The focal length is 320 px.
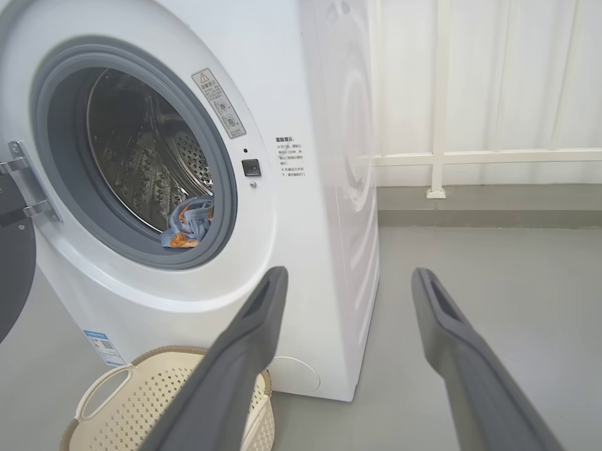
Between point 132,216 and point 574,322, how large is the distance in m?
0.996

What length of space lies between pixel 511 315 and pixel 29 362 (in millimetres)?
1255

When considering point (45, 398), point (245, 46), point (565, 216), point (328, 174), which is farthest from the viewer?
point (565, 216)

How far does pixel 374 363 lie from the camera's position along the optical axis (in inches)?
25.89

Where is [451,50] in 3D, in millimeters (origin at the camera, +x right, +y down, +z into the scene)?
(525, -619, 1093)

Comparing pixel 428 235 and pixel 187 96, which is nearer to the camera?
pixel 187 96

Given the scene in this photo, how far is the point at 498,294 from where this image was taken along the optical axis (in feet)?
2.559

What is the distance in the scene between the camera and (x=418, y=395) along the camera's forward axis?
1.861 ft

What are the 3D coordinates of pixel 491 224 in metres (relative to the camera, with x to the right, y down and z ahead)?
(0.704, -0.005, 1.100)

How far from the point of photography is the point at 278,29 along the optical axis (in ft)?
1.062

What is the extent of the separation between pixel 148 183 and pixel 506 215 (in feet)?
3.752

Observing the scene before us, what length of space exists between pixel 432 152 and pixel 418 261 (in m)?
0.486

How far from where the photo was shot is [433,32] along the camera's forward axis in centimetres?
108.5

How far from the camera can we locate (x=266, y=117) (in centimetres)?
36.8

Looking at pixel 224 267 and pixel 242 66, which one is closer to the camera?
pixel 242 66

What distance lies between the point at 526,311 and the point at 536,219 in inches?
19.42

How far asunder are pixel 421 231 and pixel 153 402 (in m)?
0.981

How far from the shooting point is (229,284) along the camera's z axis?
533 millimetres

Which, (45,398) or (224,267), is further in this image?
(45,398)

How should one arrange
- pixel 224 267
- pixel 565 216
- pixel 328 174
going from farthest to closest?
pixel 565 216, pixel 224 267, pixel 328 174

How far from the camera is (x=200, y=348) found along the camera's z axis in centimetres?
59.7

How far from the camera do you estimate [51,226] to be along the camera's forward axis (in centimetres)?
60.4

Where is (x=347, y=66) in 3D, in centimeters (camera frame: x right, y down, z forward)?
(6.8, -23.7, 48.0)
